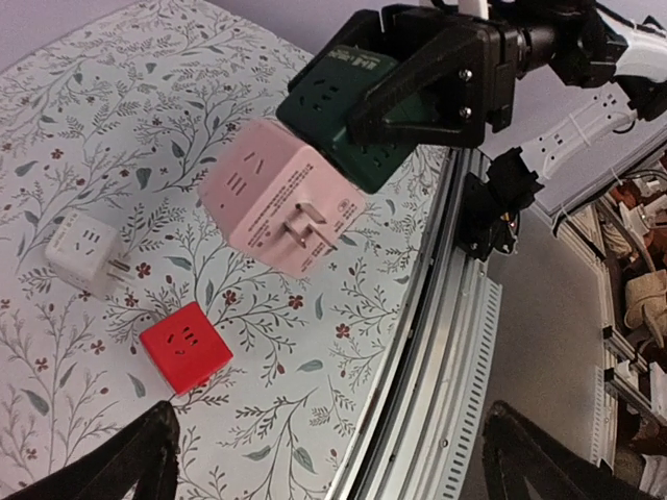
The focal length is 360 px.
Query: Which is farther from the fingertips of the gripper in this image, the plug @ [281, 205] or the red cube @ [183, 344]?
Result: the red cube
Query: To bring the green cube @ [314, 111] to the red cube @ [183, 344], is the motion to the right or to the left in the image?
Result: left
Query: To get the plug onto the green cube @ [314, 111], is the required image direction down or up?
Result: up
